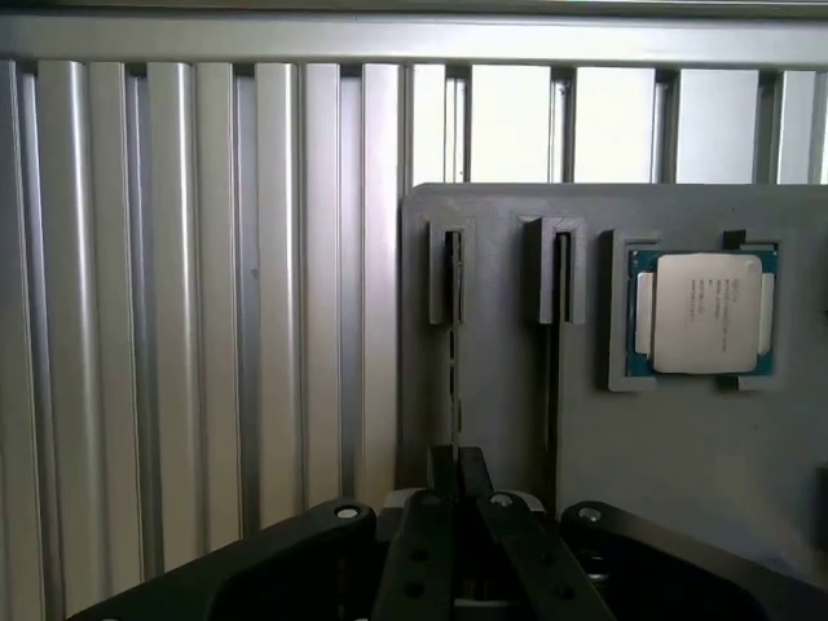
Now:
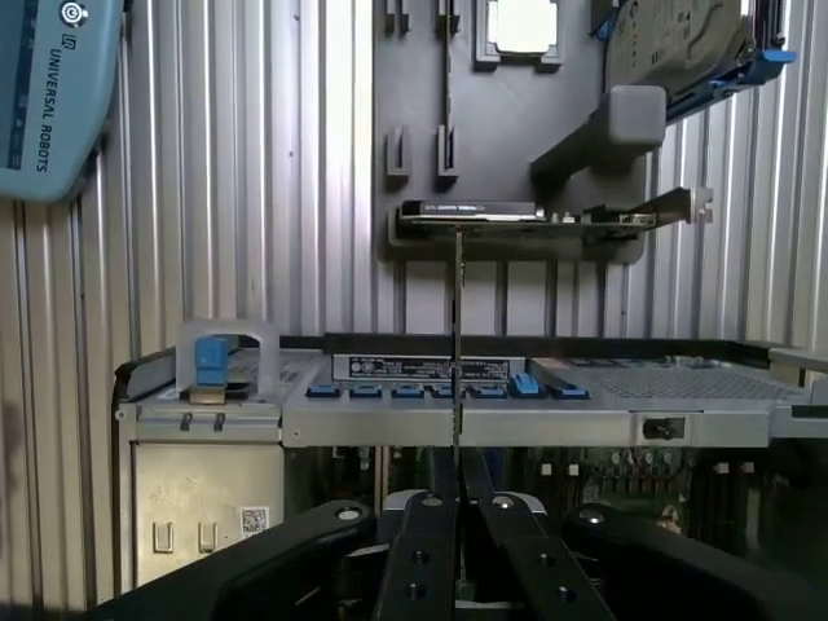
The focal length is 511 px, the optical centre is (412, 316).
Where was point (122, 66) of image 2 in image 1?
out of view
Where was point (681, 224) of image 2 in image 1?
out of view
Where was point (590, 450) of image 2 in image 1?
out of view
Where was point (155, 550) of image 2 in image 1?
out of view
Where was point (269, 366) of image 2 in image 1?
out of view
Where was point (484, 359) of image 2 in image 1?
out of view
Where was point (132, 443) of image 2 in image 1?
out of view
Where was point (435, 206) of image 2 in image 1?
out of view
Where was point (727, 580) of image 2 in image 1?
on the gripper
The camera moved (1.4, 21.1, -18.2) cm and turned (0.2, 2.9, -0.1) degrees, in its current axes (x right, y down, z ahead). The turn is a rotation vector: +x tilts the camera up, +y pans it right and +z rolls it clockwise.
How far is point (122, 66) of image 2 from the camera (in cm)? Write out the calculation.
In image 1: out of view, so can't triangulate
Depth by eye ≈ 36.8 cm
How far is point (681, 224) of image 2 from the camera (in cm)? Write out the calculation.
In image 1: out of view, so can't triangulate
Depth by eye ≈ 40.3 cm
